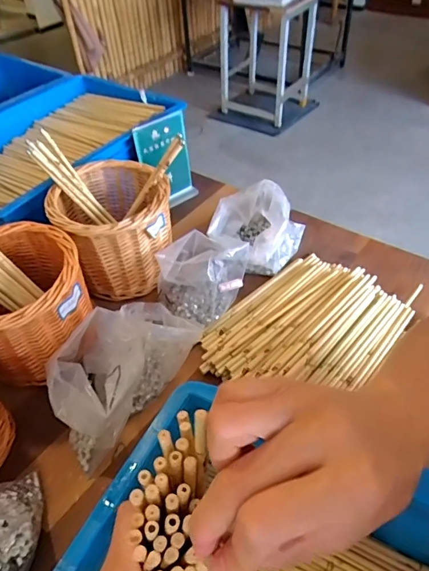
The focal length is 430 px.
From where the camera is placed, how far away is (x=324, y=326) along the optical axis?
57.7 centimetres

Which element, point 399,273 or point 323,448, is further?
point 399,273

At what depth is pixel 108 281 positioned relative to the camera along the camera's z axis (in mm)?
646

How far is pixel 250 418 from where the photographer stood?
186 millimetres

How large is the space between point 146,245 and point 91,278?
0.103 meters

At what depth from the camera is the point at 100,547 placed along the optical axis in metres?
0.315

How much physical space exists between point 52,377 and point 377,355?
39.5cm

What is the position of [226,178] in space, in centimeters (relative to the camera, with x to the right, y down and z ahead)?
(7.3, -67.1, 271.0)

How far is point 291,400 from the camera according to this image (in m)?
0.198

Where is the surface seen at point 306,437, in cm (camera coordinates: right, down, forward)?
(3.9, 6.4, 18.3)

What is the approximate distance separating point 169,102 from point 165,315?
1.507 feet

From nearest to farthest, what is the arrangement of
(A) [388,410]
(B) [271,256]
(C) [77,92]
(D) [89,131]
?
(A) [388,410]
(B) [271,256]
(D) [89,131]
(C) [77,92]

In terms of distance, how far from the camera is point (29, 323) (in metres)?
0.484

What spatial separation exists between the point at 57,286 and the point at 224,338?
0.747 ft

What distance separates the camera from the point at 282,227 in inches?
25.18

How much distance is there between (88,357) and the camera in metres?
0.565

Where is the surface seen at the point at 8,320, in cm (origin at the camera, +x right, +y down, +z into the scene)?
(-22.5, 3.8, 47.1)

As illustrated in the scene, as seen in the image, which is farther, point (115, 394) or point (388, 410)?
point (115, 394)

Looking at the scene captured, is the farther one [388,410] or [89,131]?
[89,131]

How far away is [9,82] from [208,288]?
899mm

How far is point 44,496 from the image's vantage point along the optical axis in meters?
0.484

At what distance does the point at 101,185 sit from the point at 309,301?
14.72 inches

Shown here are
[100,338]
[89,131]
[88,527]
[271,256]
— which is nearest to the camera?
[88,527]
